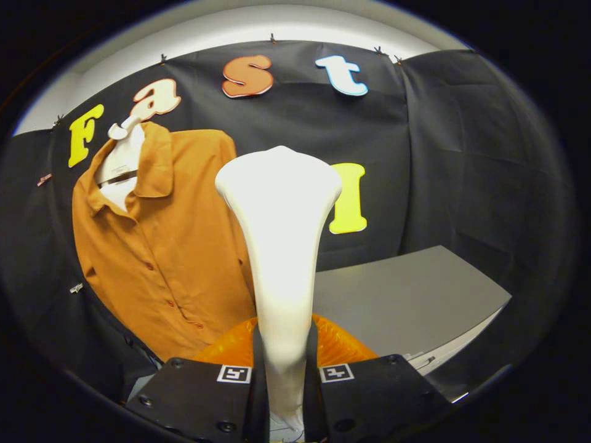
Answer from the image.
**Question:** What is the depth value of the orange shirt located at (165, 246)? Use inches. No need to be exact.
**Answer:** 11 in

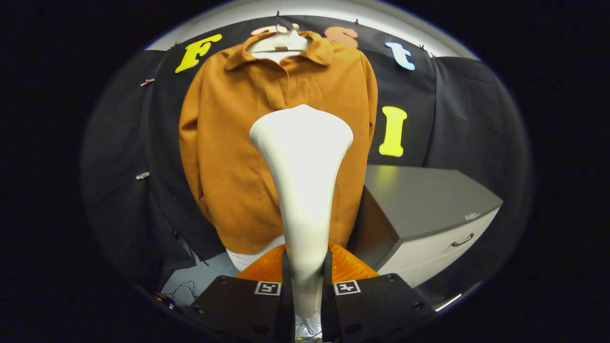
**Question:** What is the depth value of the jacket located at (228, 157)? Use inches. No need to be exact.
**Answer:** 11 in

